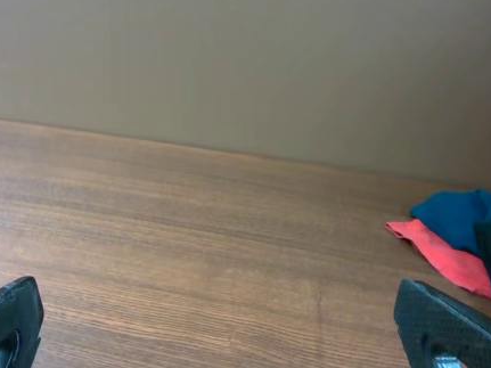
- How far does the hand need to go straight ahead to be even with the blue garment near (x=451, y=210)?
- 31.2 centimeters
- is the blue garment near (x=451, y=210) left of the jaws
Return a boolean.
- false
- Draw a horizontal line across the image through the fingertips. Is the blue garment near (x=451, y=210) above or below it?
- above
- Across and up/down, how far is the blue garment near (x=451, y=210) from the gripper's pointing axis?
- 27.1 centimeters to the right, then 16.8 centimeters down
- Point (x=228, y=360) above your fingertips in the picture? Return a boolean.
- false
